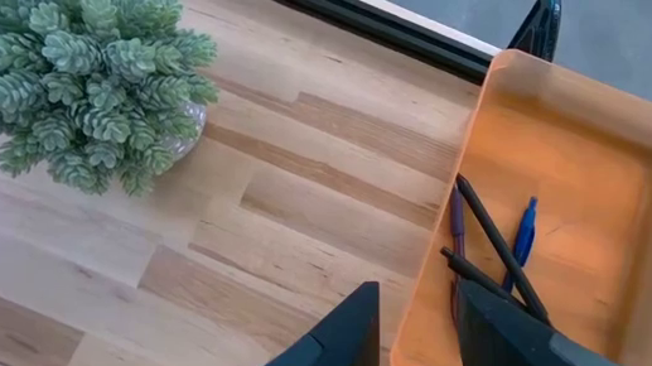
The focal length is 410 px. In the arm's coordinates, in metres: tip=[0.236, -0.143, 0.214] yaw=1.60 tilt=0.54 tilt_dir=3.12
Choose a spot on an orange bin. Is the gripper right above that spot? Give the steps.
Orange bin: at (629, 227)
Going straight down, the gripper lands at: (390, 303)
Offset right in the image ≈ 0.212 m
Offset up in the image ≈ 0.066 m
Image right, in the arm's axes = (cos(yaw), sin(yaw)) = (cos(1.60), sin(1.60)) = (-0.029, 1.000)
Image up, in the arm's axes = (-sin(yaw), cos(yaw)) = (-1.000, -0.029)
Move = offset right × image right + offset up × image up = 0.212 × (-0.029, 1.000) + 0.066 × (-1.000, -0.029) = (-0.072, 0.210) m
Target = tip + move = (0.236, -0.143) + (-0.072, 0.210) = (0.164, 0.067) m
Distance to move = √((-0.072)² + 0.210²) = 0.222 m
Lined up (within 0.02 m)? 0.222 ≥ 0.02, so no
